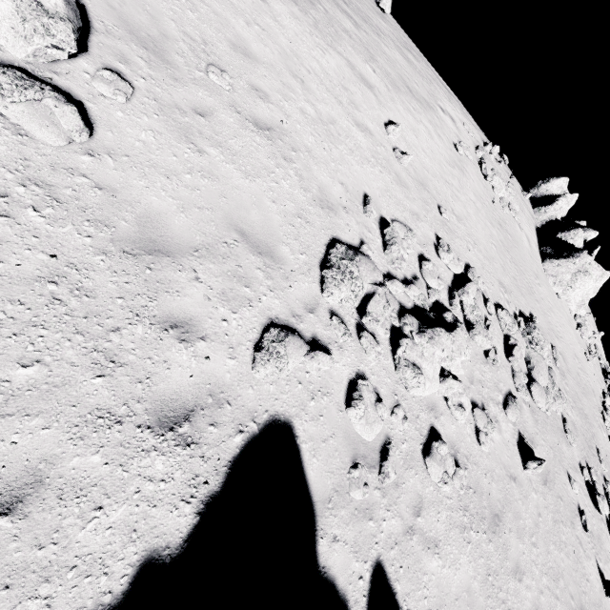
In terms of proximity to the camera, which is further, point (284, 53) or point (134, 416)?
point (284, 53)

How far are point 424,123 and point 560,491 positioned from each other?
15239mm

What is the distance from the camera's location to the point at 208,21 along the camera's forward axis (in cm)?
680

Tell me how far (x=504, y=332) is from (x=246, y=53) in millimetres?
11968

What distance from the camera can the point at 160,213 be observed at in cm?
437

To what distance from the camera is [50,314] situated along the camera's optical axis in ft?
10.4

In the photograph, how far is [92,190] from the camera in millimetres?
3898

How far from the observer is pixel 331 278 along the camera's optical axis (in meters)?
5.94

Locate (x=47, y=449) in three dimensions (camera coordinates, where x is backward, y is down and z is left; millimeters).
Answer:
(-2789, 1320, 2358)

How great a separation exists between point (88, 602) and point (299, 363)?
336 cm

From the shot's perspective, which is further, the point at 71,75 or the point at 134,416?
the point at 71,75

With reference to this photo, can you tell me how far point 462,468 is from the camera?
694 centimetres

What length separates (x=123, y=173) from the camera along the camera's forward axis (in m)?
4.24

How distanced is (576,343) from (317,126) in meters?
21.9

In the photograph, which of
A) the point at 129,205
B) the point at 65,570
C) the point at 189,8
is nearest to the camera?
the point at 65,570

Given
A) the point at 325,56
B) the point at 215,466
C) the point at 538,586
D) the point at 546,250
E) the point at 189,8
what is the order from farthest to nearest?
the point at 546,250, the point at 325,56, the point at 538,586, the point at 189,8, the point at 215,466

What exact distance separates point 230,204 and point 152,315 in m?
2.47

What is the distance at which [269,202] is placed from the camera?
5.92 m

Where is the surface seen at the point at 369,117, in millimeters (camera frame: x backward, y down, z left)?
(-10406, -6390, -2195)

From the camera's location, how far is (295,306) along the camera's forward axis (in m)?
5.38

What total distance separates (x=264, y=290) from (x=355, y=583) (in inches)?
176

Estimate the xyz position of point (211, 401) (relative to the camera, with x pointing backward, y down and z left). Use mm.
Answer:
(-3879, 1230, 1194)

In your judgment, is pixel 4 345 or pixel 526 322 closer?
pixel 4 345
